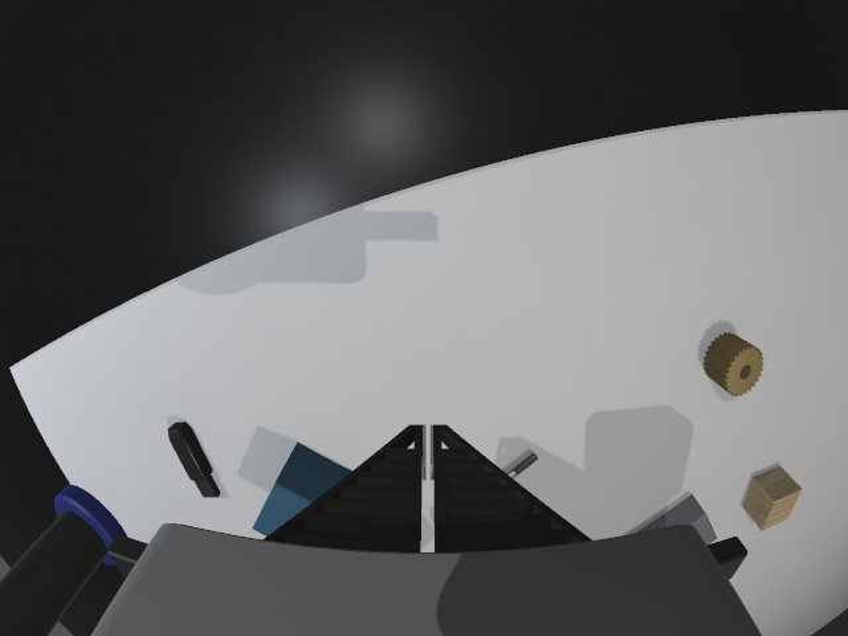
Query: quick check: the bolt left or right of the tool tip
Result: right
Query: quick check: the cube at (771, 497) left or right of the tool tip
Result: right
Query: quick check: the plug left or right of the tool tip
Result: left
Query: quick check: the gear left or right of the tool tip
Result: right
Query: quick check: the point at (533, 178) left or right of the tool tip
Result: right
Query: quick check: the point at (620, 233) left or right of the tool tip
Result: right
